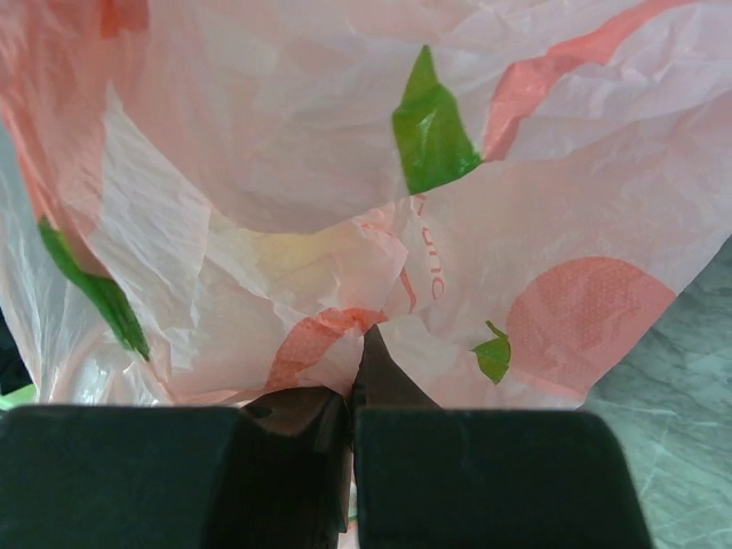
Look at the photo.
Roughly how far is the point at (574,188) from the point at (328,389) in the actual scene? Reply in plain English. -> The point at (328,389) lies at a distance from the point at (574,188) of about 13.5 cm.
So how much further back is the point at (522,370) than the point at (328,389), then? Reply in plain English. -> The depth offset of the point at (522,370) relative to the point at (328,389) is 10.5 cm.
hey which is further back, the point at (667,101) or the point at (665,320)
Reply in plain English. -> Of the point at (667,101) and the point at (665,320), the one sitting further away is the point at (665,320).
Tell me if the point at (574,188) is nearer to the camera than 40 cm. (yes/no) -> yes
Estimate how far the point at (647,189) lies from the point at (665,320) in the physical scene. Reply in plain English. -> The distance of the point at (665,320) from the point at (647,189) is about 5.6 cm.
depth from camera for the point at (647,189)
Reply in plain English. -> The distance from the camera to the point at (647,189) is 16.7 cm.
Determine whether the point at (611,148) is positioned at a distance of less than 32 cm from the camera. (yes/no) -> yes
